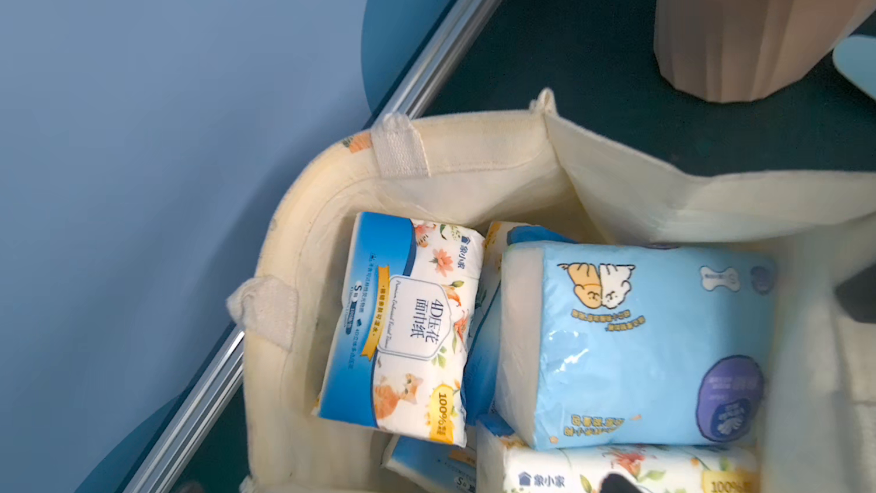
The gap between the jaw tips and the pale blue pack at pixel (632, 346) is about 15.9 cm.
